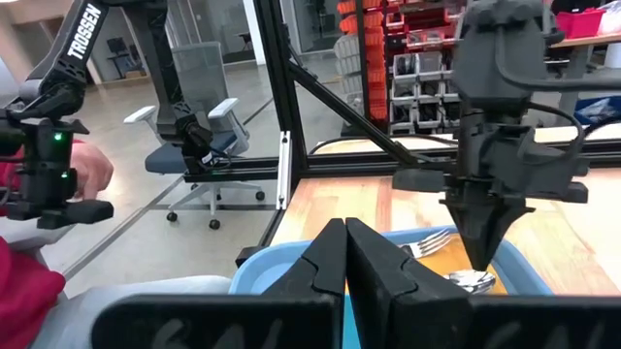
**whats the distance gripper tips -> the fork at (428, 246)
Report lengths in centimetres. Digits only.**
33.8

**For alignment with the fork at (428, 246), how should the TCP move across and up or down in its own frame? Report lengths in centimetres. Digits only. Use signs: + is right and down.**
14.0, 17.4

